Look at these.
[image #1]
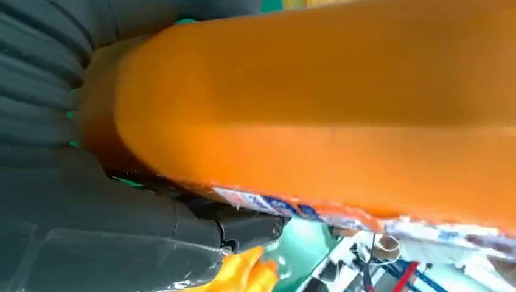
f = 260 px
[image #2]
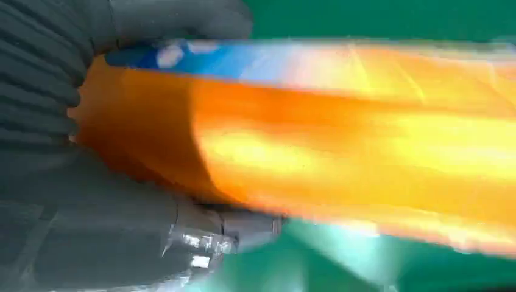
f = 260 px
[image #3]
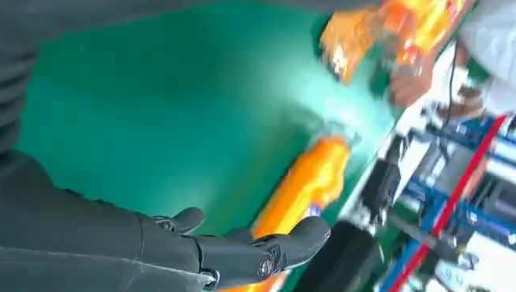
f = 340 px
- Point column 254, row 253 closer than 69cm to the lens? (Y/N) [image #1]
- Y
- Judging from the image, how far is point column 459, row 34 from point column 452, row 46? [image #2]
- About 0.7cm.
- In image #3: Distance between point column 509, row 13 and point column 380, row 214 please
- roughly 48.8cm
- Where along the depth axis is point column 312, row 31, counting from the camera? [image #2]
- Point column 312, row 31 sits about 15.5cm away.
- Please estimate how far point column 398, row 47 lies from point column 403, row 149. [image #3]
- 43.1cm or so.
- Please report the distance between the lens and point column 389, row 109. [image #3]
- 67.1cm, roughly.
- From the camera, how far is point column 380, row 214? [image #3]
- Estimated at 81.3cm.
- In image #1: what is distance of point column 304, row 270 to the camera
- Its depth is about 64.2cm.
